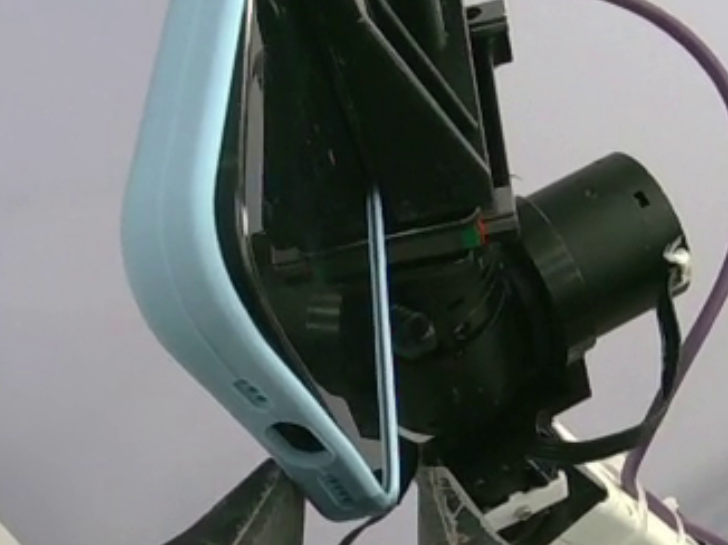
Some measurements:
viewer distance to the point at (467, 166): 0.198 m
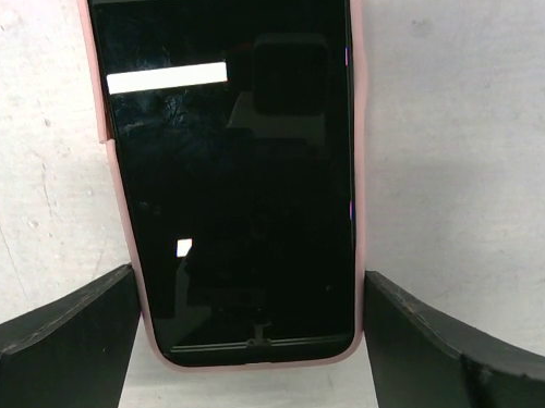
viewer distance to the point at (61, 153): 0.139 m
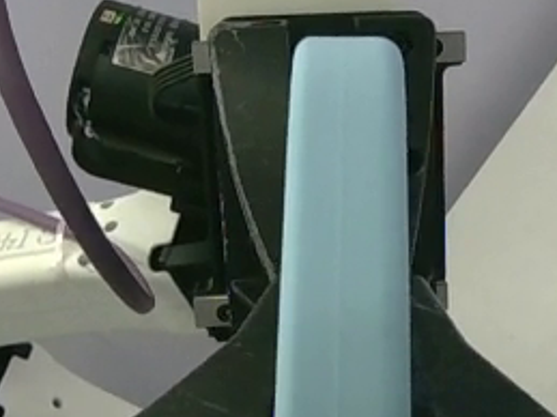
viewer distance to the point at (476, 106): 0.899 m
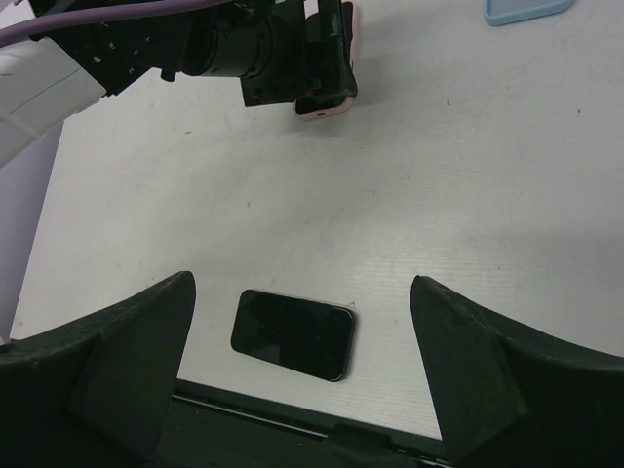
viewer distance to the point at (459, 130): 0.368 m
